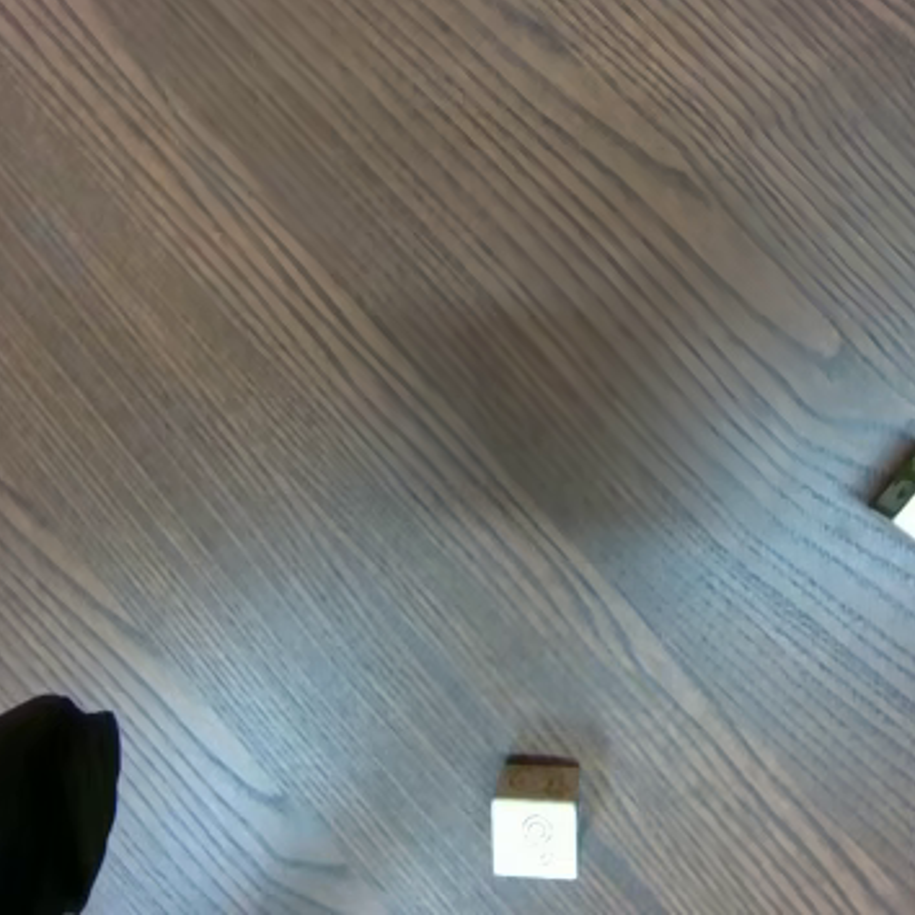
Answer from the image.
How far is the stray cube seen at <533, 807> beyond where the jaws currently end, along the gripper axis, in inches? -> 5.6
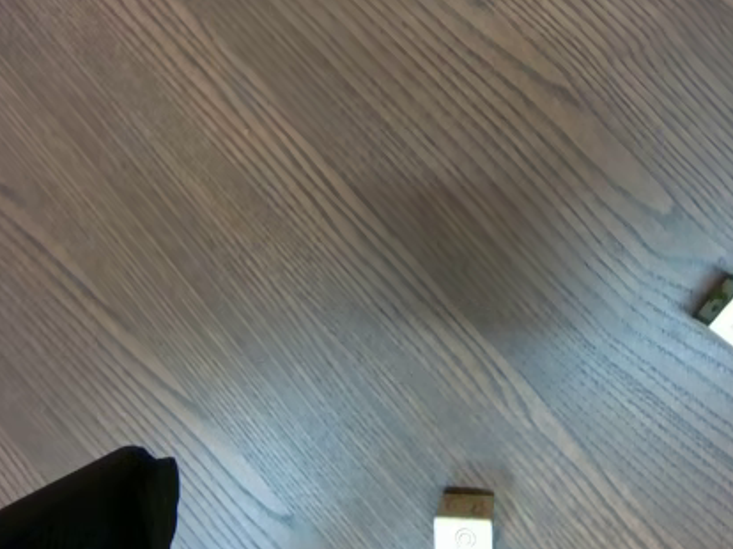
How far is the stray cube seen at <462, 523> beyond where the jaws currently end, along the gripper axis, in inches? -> 5.6
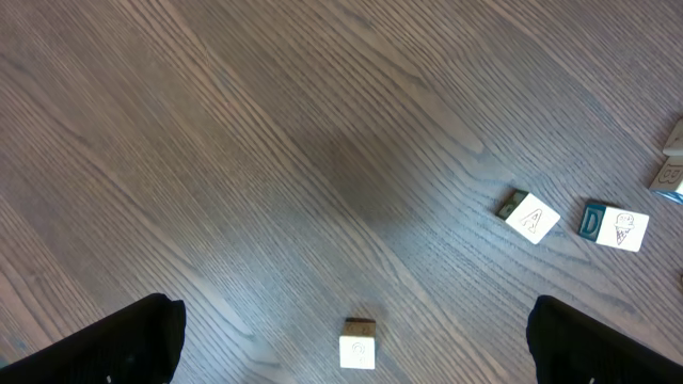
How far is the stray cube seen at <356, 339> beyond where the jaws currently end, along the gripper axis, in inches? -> 5.6
